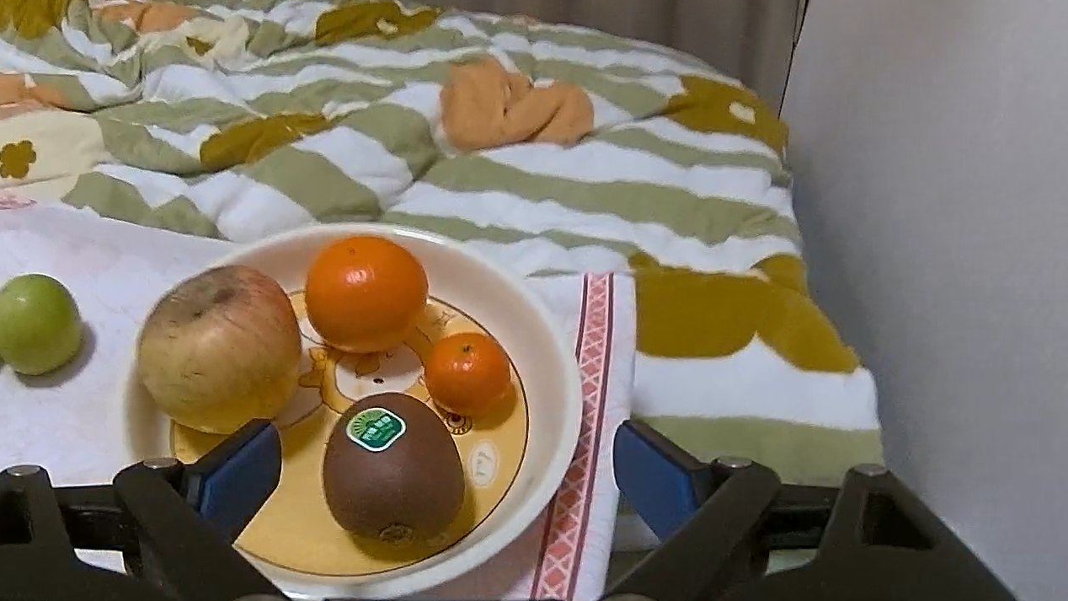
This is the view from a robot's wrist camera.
Question: distance camera the kiwi at pixel (393, 482)
[a] 0.300 metres
[b] 0.592 metres
[c] 0.214 metres
[d] 0.422 metres
Answer: c

Question: Would the kiwi at pixel (393, 482) make it through a 0.02 metres-wide passage?
[a] Yes
[b] No
Answer: b

Question: For this image, determine the depth of the plate at pixel (515, 452).
[a] 0.607 metres
[b] 0.918 metres
[c] 0.401 metres
[d] 0.266 metres
Answer: d

